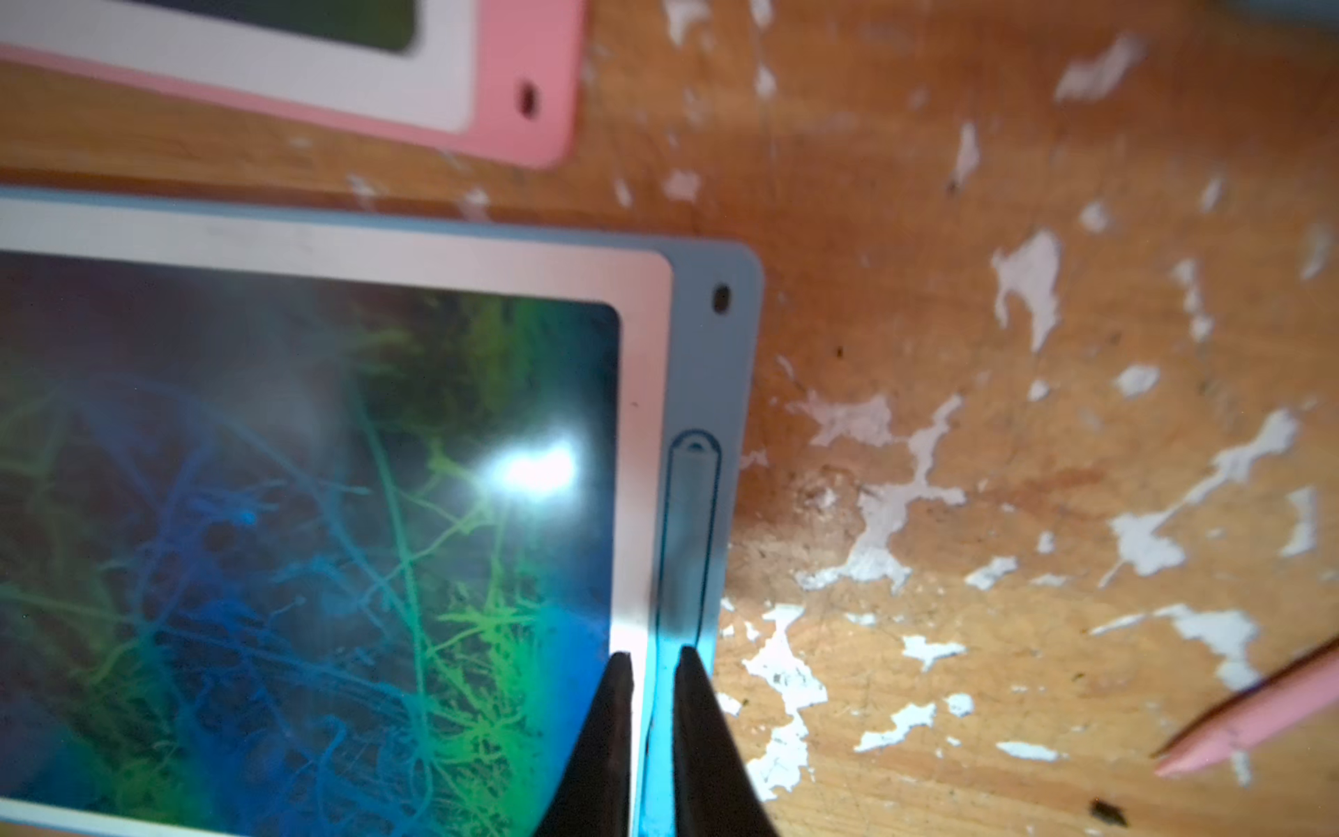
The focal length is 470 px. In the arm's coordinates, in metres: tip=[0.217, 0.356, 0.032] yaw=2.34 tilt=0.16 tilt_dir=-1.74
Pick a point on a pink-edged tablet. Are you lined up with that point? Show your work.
Pink-edged tablet: at (443, 74)
Where the gripper would land: (666, 620)
Offset right in the image ≈ -0.038 m
Offset up in the image ≈ 0.103 m
Image right, in the arm's axes = (cos(yaw), sin(yaw)) = (cos(2.34), sin(2.34)) = (-0.696, 0.718)
Image up, in the arm's axes = (-sin(yaw), cos(yaw)) = (-0.718, -0.696)
Move = offset right × image right + offset up × image up = -0.038 × (-0.696, 0.718) + 0.103 × (-0.718, -0.696) = (-0.048, -0.099) m
Goal = tip + move = (0.217, 0.356) + (-0.048, -0.099) = (0.169, 0.257) m
Length of the move = √((-0.048)² + (-0.099)²) = 0.110 m
Lined up (within 0.02 m)? 0.110 ≥ 0.02, so no
